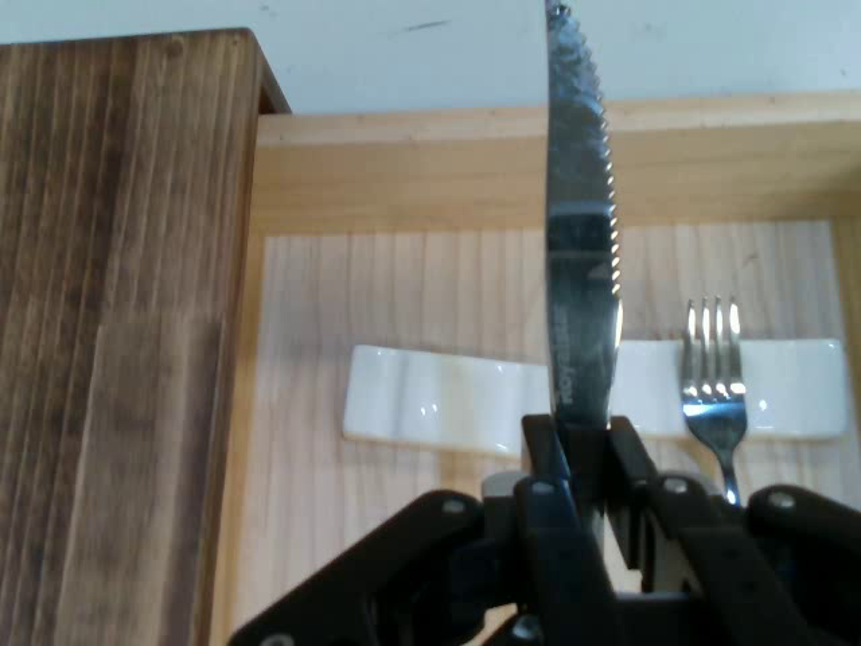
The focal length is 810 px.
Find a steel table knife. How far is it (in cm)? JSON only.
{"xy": [580, 244], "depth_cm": 16.4}
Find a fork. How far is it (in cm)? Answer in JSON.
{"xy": [709, 370], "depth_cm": 36.5}
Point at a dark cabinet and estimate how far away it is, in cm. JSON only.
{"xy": [113, 335], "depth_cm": 31.1}
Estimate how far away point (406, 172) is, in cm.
38.1
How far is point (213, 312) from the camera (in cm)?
31.0
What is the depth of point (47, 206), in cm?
33.4
